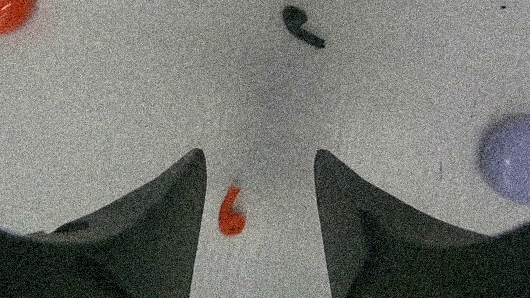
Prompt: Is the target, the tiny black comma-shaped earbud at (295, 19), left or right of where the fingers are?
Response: right

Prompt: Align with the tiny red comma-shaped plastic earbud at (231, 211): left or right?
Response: left

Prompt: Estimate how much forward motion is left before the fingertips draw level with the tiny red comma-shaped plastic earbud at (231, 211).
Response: 22 mm

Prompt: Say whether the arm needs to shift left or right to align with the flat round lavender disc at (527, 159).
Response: right

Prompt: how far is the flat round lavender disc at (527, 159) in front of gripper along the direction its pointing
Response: 31 mm

